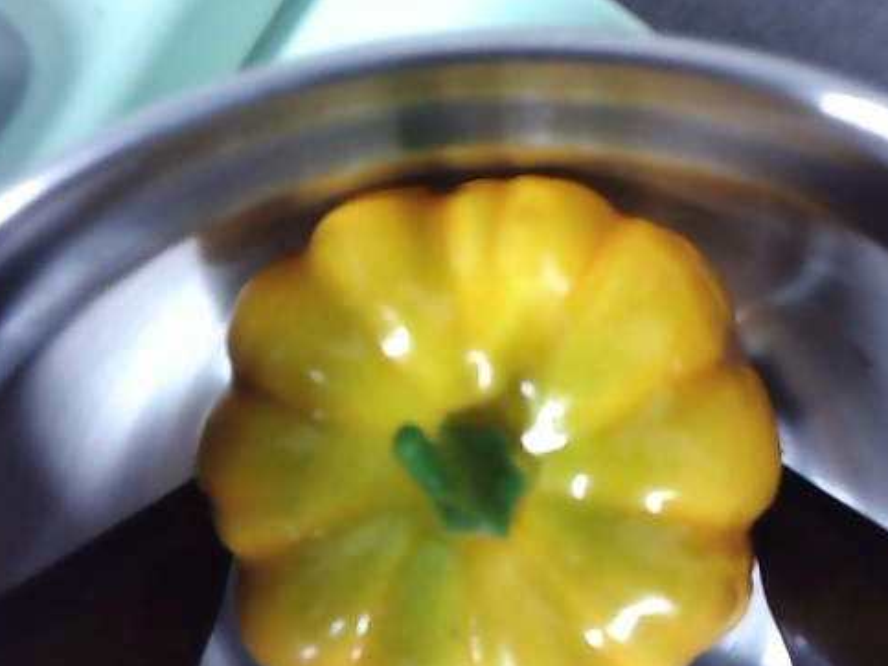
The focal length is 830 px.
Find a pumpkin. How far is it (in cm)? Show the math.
Location: (486, 459)
Opposite edges: (201, 456), (778, 450)
Size in the image = √((778 − 201)² + (456 − 450)²) = 577 px
Actual size ≈ 6.6 cm
Depth = focal length × actual size ÷ size in the image = 830 × 6.6 ÷ 577 = 9.5 cm
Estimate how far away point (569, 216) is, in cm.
9.6
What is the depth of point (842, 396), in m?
0.13
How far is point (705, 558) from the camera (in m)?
0.09
